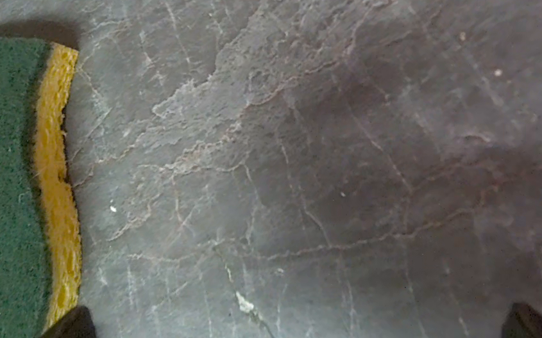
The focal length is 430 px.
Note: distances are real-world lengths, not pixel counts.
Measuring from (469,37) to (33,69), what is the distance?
0.510ft

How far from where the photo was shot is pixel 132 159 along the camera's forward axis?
0.563ft

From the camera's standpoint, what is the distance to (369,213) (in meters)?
0.14

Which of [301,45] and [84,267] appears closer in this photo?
[301,45]

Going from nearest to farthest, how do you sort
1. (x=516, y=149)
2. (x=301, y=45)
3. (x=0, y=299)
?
(x=516, y=149), (x=301, y=45), (x=0, y=299)

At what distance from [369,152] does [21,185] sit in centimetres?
12.3

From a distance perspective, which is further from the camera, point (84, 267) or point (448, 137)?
point (84, 267)

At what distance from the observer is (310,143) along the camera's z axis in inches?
5.68

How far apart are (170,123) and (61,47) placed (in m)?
0.06

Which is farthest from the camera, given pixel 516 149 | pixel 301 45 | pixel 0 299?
pixel 0 299

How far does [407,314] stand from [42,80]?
151 millimetres

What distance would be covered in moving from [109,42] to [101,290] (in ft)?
0.30

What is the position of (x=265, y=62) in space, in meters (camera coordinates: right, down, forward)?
(-0.002, -0.036, 0.150)

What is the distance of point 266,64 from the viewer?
5.88 inches

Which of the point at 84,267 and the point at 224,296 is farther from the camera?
the point at 84,267

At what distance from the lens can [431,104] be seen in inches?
5.09

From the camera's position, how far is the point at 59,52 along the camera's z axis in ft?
0.57

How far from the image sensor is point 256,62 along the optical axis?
0.495ft

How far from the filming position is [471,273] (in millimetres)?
128

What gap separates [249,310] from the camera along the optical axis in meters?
0.15

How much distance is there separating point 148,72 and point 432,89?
0.347ft

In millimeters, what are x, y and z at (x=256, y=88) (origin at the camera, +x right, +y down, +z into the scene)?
(-5, -28, 151)

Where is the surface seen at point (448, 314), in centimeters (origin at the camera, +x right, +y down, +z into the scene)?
(5.1, 3.8, 13.0)
